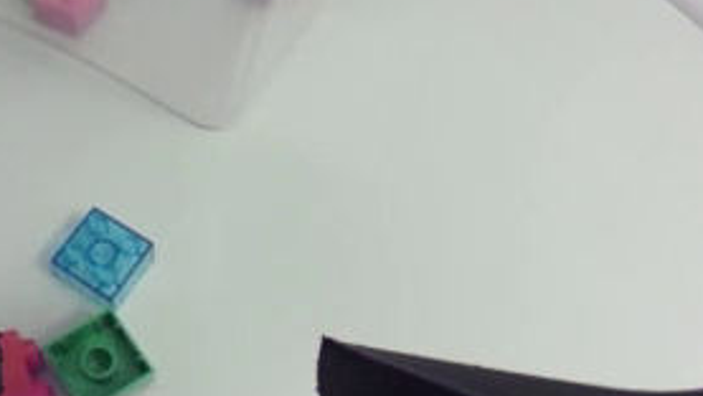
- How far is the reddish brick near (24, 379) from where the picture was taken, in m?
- 0.172 m
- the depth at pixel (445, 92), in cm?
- 34.4 cm
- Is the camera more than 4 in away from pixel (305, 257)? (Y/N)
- Y
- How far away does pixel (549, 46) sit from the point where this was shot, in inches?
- 15.9 in
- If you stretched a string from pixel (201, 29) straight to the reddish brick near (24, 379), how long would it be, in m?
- 0.152 m
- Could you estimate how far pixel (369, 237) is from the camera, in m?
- 0.279 m
